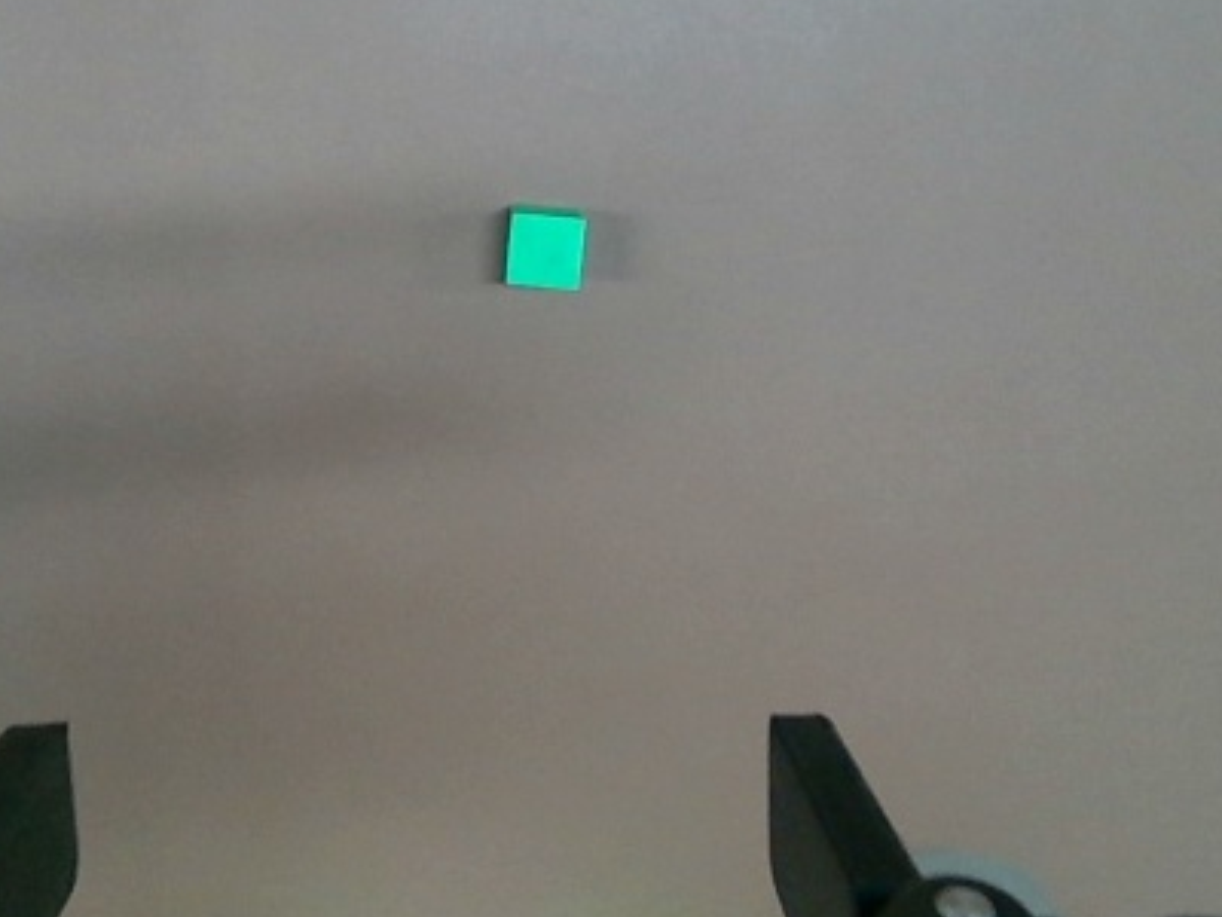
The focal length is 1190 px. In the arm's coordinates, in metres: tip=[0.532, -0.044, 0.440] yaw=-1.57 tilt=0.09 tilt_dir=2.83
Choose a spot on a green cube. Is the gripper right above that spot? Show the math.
Green cube: pixel (545, 236)
Spot straight below the gripper: (497, 249)
Gap right in the image ≈ 0.024 m
Gap up in the image ≈ 0.011 m
Image right, in the arm's axes = (cos(yaw), sin(yaw)) = (cos(-1.57), sin(-1.57)) = (0.001, -1.000)
Image up, in the arm's axes = (-sin(yaw), cos(yaw)) = (1.000, 0.001)
Move = gap right × image right + gap up × image up = 0.024 × (0.001, -1.000) + 0.011 × (1.000, 0.001) = (0.011, -0.024) m
Goal = tip + move = (0.532, -0.044) + (0.011, -0.024) = (0.543, -0.068) m
Distance to move = √(0.011² + (-0.024)²) = 0.026 m
Lined up (within 0.02 m)? 0.026 ≥ 0.02, so no
